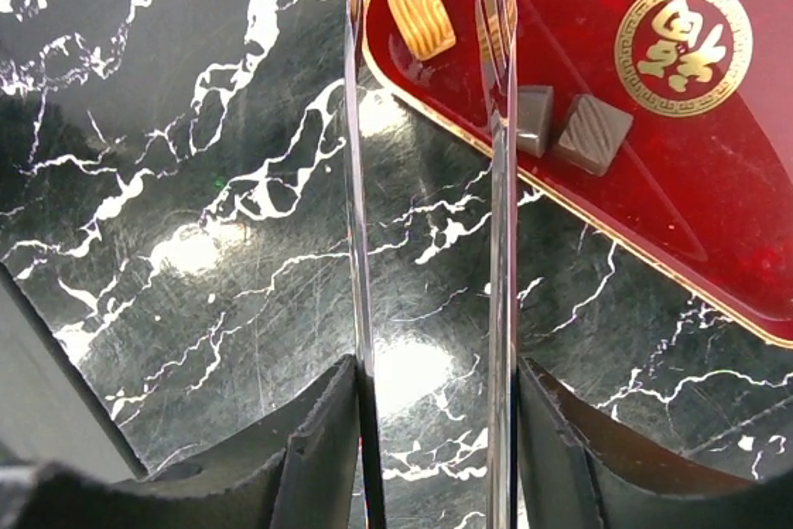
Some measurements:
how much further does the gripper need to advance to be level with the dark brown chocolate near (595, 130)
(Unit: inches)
4.4 inches
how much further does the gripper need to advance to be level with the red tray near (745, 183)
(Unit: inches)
4.1 inches
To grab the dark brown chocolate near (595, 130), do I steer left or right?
Right
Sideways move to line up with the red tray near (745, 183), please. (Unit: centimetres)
13.1 centimetres to the right
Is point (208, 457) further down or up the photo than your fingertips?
Down
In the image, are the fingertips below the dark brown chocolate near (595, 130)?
Yes
